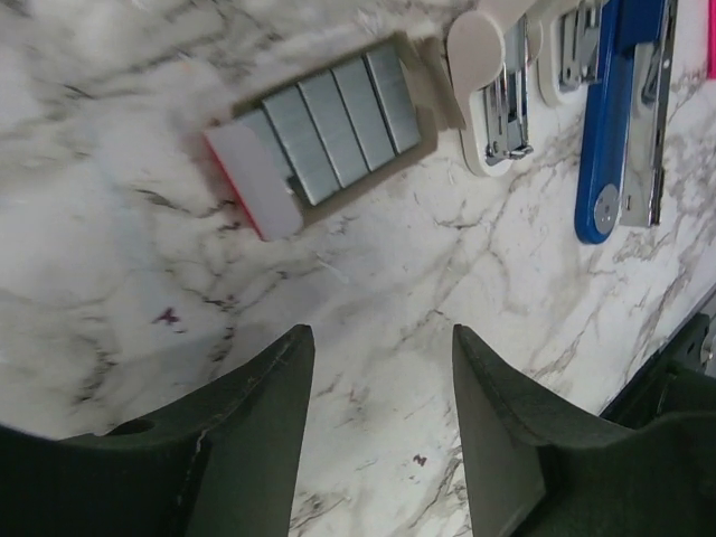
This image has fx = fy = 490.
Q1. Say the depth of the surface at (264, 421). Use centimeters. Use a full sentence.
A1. The depth of the surface at (264, 421) is 10.0 cm.

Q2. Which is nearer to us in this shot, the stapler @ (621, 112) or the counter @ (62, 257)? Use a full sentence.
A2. Between the stapler @ (621, 112) and the counter @ (62, 257), the lens is nearest to the counter.

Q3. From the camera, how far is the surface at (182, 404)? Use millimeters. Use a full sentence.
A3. The camera sees the surface at (182, 404) at a depth of 90 mm.

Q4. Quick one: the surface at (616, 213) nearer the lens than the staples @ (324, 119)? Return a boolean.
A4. false

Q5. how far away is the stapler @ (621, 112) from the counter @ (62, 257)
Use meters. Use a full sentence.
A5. The direct distance between the counter @ (62, 257) and the stapler @ (621, 112) works out to 0.264 m.

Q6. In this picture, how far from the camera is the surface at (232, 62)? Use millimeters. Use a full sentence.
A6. Measured from the camera, the surface at (232, 62) is 141 mm away.

